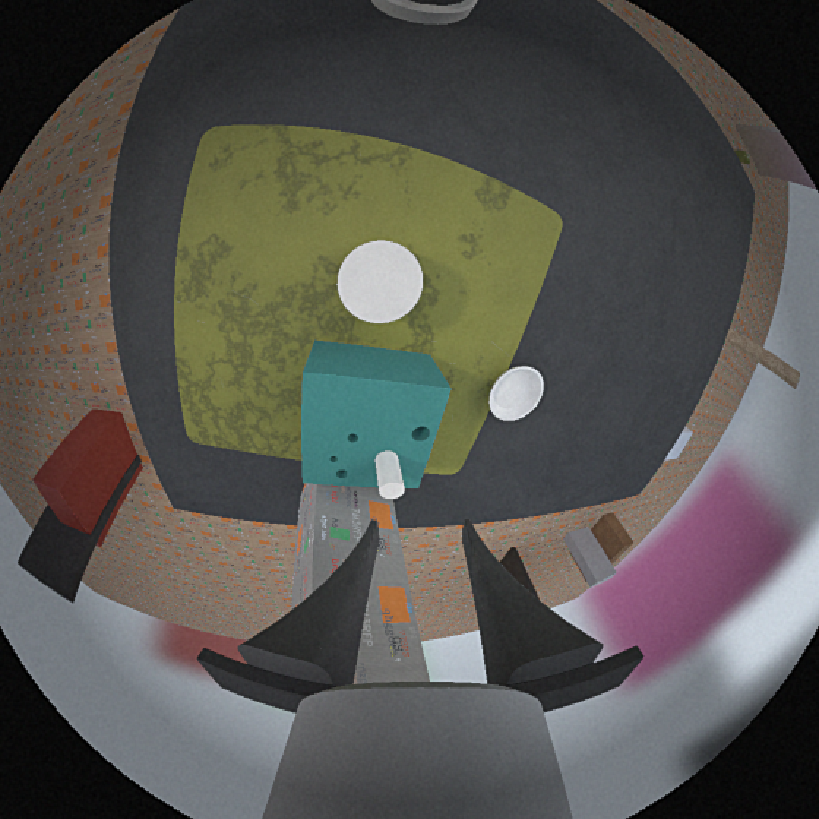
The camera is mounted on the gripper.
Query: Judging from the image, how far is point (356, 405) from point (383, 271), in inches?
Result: 3.5
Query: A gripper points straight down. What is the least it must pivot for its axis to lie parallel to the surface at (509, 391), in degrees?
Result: 90
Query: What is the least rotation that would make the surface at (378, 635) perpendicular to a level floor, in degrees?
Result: 0
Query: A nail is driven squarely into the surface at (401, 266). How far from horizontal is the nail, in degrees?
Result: 90
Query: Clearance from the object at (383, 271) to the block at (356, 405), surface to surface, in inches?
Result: 1.3
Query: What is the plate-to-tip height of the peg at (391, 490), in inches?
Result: 1.3
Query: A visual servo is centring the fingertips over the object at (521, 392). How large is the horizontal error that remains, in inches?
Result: 5.0
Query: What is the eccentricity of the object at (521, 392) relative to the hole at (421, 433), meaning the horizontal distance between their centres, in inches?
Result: 4.3
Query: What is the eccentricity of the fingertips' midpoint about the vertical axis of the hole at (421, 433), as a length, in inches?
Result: 0.7
